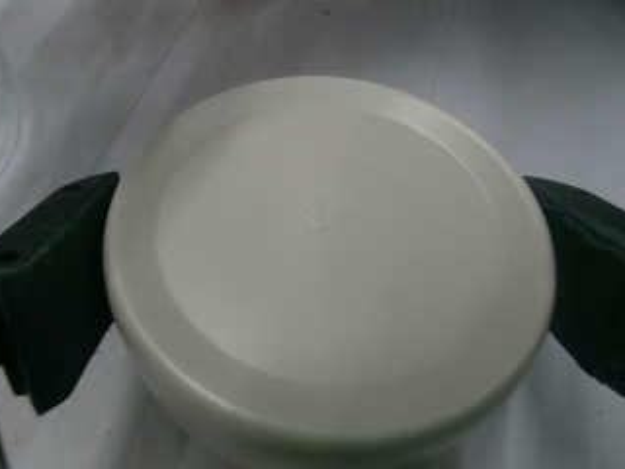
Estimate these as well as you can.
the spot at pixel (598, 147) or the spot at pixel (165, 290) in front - The spot at pixel (165, 290)
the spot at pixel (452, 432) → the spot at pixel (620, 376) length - 3.3cm
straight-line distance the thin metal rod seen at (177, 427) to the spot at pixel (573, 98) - Not in frame
